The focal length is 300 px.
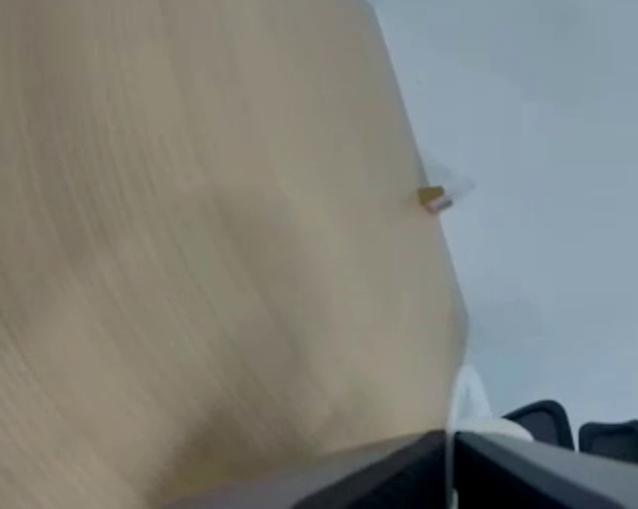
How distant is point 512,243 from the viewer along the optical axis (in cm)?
69.0

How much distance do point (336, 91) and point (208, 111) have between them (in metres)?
0.25

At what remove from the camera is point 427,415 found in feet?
1.47

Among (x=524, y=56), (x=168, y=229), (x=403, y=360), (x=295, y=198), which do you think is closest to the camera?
(x=168, y=229)

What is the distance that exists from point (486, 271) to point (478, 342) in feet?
0.87

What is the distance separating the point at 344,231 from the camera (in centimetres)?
38.8

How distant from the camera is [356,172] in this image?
0.45 metres

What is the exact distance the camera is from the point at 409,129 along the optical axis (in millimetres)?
712

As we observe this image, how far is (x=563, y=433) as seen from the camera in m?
0.46

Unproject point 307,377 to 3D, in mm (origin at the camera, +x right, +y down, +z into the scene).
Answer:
(-16, 114, 275)

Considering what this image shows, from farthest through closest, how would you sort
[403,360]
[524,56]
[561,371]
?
[561,371]
[524,56]
[403,360]

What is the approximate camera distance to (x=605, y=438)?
0.38 metres

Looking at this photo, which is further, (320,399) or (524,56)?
(524,56)

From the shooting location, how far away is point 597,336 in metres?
0.64

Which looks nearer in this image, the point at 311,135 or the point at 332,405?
the point at 332,405

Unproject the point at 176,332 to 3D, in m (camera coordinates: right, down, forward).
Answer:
(-0.095, 0.048, 0.199)

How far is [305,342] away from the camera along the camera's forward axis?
286 millimetres

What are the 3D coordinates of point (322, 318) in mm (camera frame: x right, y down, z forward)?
(2, 67, 315)

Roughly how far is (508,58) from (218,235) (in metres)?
0.74

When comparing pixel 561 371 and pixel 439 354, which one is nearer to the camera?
pixel 439 354

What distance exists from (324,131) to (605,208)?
722 mm

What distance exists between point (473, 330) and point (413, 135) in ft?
2.04

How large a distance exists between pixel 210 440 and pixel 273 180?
22.8cm
